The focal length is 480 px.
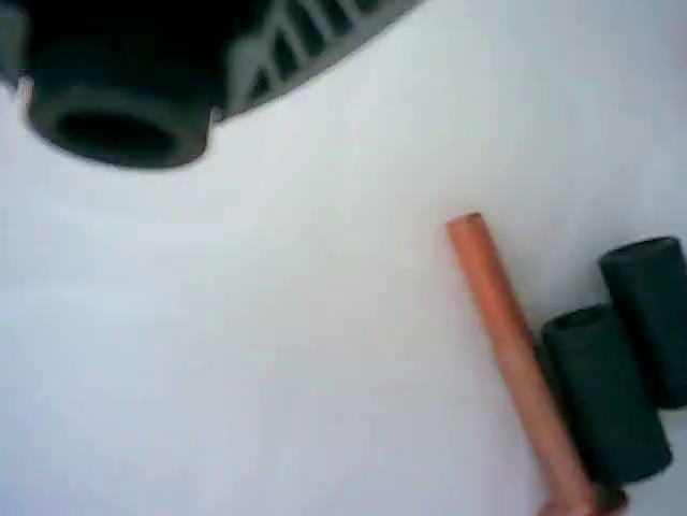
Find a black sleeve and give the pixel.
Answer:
(117, 126)

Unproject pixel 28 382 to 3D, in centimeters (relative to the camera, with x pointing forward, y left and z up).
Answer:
(22.5, 15.1, -5.7)

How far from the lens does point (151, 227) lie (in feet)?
0.766

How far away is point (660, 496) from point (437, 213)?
0.168 m

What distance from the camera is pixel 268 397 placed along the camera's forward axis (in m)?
0.226

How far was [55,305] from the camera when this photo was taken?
0.750 feet

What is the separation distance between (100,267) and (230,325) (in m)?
0.068

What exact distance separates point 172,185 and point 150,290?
5.2cm

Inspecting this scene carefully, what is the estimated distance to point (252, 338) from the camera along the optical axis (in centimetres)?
22.9

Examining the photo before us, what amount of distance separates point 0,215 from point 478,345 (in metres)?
0.237

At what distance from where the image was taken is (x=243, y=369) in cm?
22.7

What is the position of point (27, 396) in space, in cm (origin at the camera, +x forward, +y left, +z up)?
(22.4, 15.1, -6.4)

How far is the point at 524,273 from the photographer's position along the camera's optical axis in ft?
0.767

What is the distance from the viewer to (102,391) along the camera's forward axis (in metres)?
0.225

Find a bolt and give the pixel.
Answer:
(505, 323)

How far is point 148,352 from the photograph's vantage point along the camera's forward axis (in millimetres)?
227
